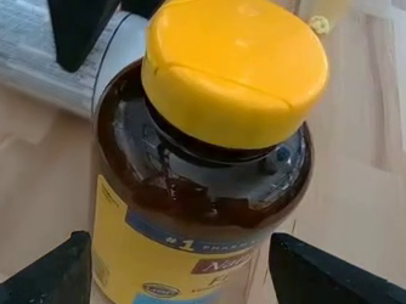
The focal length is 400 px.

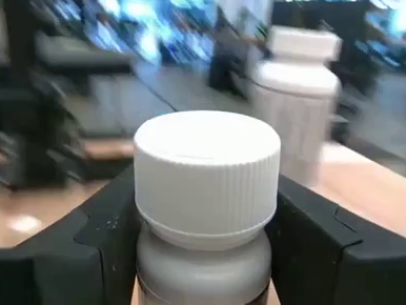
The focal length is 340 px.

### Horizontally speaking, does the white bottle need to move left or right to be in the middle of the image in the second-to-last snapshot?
Right.

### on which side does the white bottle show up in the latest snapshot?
Right.

